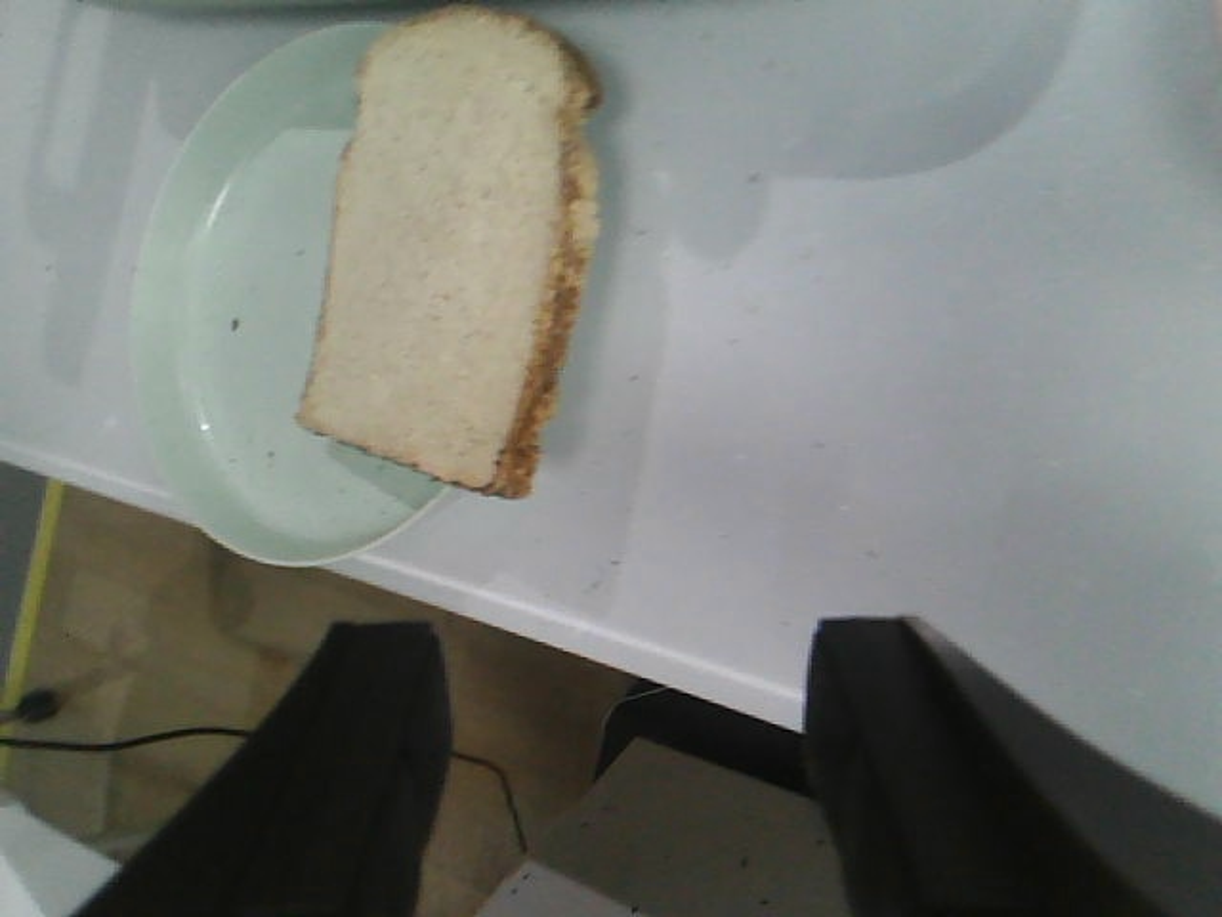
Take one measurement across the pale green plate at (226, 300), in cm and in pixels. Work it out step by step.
True size ≈ 18.0 cm
Edge pixels: (242, 77), (307, 564)
Size in pixels = √((307 - 242)² + (564 - 77)²) = 491 px
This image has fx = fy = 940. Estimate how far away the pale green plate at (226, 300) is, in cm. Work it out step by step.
Distance = focal length × true size / size in pixels = 940 × 18.0 / 491 = 34.5 cm
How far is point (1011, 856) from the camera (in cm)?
8.1
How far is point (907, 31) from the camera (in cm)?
25.1
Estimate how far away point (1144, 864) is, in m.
0.070
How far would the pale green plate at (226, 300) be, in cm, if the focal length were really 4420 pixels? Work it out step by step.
Distance = focal length × true size / size in pixels = 4420 × 18.0 / 491 = 162.0 cm
